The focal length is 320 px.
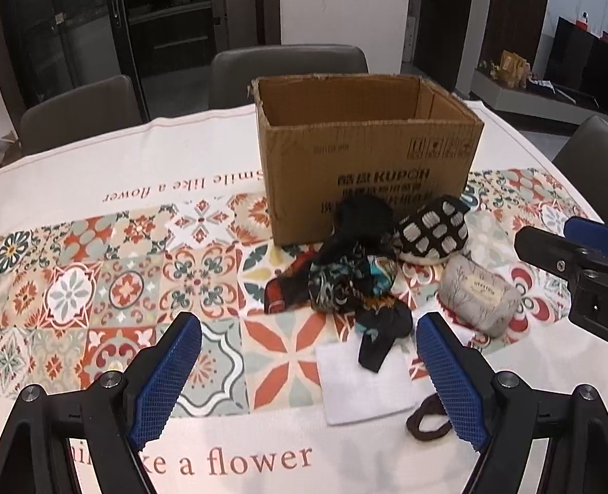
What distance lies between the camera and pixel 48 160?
0.538 m

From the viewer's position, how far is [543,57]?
6.113 ft

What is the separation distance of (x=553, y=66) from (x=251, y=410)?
11.098 feet

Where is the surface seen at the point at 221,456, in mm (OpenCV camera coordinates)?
(-70, 179, 218)

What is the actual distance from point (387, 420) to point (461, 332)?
0.358 ft

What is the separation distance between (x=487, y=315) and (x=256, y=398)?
0.804 feet

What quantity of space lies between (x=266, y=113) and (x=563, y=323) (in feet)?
1.528

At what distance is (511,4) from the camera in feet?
4.992

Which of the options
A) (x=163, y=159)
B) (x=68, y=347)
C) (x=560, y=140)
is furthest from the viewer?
(x=560, y=140)

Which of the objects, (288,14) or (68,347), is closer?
(68,347)

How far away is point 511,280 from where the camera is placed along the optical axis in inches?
12.90

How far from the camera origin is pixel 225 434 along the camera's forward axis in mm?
232

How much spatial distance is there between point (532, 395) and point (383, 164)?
0.261 metres

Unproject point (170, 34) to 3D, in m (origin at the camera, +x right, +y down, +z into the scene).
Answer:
(-1.393, -2.157, 2.475)

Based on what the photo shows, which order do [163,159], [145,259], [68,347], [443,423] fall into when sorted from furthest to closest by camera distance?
1. [163,159]
2. [145,259]
3. [68,347]
4. [443,423]

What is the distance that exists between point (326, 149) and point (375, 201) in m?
0.077

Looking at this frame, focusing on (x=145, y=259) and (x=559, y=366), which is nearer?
(x=559, y=366)

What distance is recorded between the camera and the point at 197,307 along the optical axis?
0.315 m

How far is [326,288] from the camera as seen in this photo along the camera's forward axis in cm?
28.8

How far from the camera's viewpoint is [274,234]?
0.343 m

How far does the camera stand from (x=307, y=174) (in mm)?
288

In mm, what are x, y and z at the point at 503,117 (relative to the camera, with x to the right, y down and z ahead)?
(1619, -1036, 2019)

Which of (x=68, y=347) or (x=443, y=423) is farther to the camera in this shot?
(x=68, y=347)
